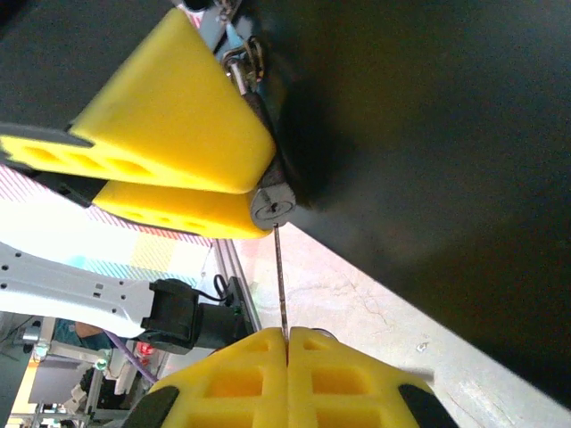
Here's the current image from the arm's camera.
Question: What's the camera-distance offset of the spot at 79,407 beyond the spot at 315,401? In cm, please.
Answer: 306 cm

Question: How far from the spot at 349,366 is the spot at 275,177? In cm, please.
Answer: 5 cm

Question: I need the actual distance from the spot at 82,318 to the spot at 285,388, not the on-screen one. In cm, please.
Answer: 42 cm

Question: Is it the spot at 275,177 or the spot at 349,366 that's closer to the camera?
Answer: the spot at 349,366

Question: Which has the larger distance to the camera, the spot at 82,318 or the spot at 285,388?
Answer: the spot at 82,318

Question: Tell me the distance from the camera to the spot at 92,274. In cm, please.
Answer: 41 cm

Question: How much is the distance from the spot at 315,401 to the spot at 92,274? In cm, please.
Answer: 42 cm

